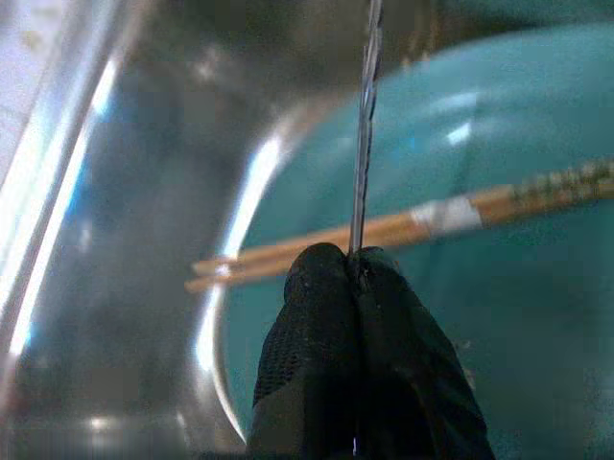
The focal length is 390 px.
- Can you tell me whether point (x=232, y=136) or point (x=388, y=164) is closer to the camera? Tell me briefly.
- Between point (x=232, y=136) and point (x=388, y=164), the one that comes first in depth is point (x=388, y=164).
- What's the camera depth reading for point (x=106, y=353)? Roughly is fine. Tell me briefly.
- Relative to the camera, point (x=106, y=353) sits at a depth of 11 inches.
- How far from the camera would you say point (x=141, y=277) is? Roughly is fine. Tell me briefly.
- In camera coordinates, point (x=141, y=277) has a depth of 12 inches.
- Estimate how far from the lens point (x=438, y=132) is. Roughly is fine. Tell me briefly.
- Point (x=438, y=132) has a depth from the camera of 7 inches.
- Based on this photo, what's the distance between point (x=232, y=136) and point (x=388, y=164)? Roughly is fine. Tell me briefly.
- Between point (x=232, y=136) and point (x=388, y=164), the distance is 7 inches.
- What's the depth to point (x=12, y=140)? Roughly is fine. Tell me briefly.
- From where the picture was taken, point (x=12, y=140) is about 13 inches away.
